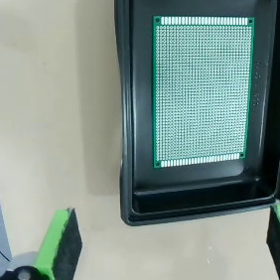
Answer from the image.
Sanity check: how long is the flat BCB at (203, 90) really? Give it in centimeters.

That's around 11.7 cm.

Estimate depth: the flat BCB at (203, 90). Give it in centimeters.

Close to 27.2 cm.

